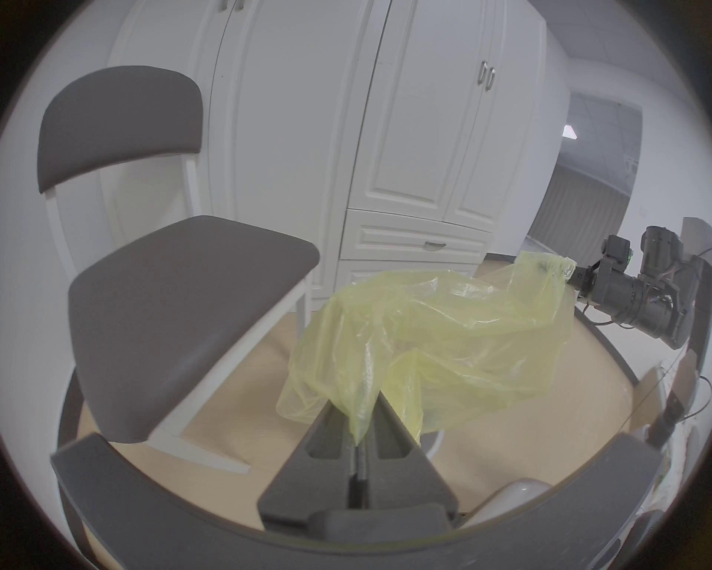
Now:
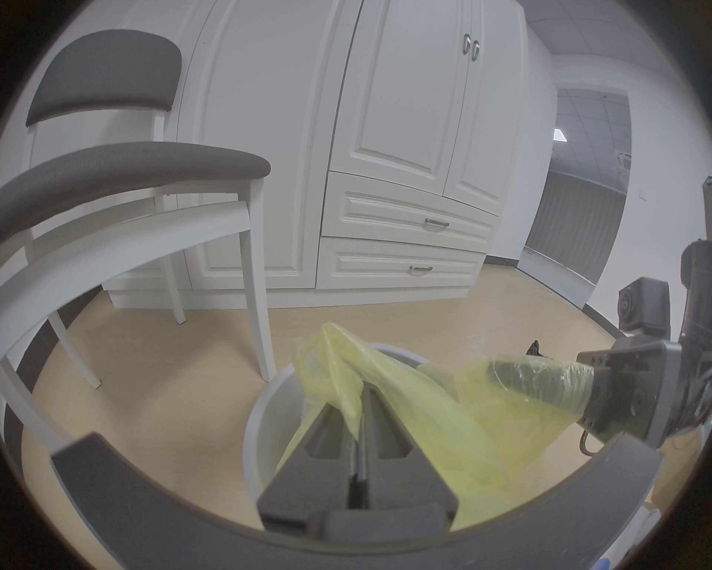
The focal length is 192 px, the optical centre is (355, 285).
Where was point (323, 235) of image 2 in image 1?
[341, 258]
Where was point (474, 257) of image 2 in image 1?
[467, 267]
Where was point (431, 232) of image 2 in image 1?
[430, 251]
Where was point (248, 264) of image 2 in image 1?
[302, 310]
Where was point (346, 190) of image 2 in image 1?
[361, 224]
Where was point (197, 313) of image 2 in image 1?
hidden
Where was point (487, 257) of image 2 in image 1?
[486, 255]
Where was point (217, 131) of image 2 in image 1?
[249, 175]
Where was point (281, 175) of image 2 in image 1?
[307, 213]
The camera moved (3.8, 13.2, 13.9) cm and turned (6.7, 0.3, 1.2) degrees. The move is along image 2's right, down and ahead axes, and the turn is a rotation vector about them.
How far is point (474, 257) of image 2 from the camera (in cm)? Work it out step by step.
In image 1: (467, 267)
Lens distortion: too large to triangulate
Estimated depth ≈ 80.1 cm
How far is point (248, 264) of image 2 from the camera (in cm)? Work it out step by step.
In image 1: (302, 310)
Lens distortion: too large to triangulate
Estimated depth ≈ 25.4 cm
